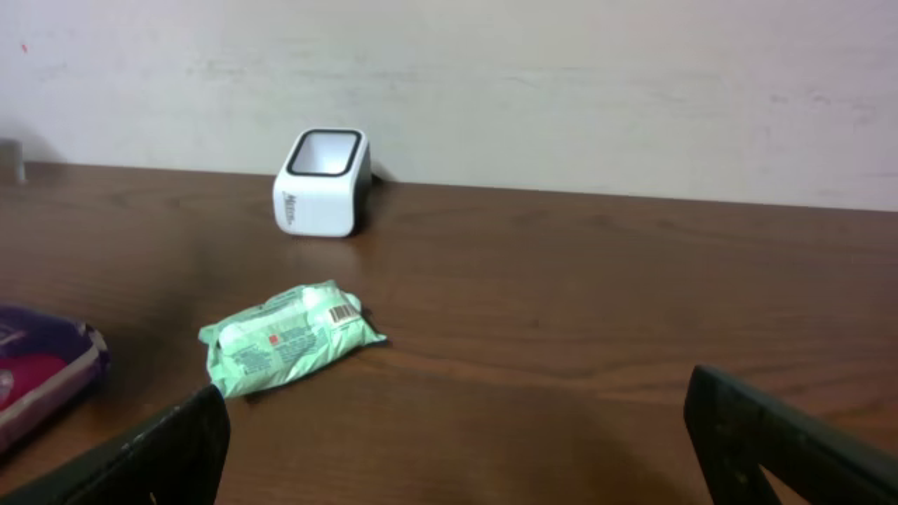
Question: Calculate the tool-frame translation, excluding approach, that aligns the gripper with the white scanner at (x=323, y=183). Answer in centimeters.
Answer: left 12.8 centimeters; down 6.1 centimeters

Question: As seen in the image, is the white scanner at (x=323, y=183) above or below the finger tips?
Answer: above

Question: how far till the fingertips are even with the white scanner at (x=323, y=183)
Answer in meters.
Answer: roughly 0.384 meters

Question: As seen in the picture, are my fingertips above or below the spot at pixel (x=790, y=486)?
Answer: above

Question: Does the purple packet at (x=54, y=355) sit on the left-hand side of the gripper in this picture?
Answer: yes

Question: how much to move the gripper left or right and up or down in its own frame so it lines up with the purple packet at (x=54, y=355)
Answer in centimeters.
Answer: left 24.2 centimeters; down 10.3 centimeters

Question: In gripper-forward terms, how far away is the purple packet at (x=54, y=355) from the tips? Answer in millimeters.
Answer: roughly 152 millimeters

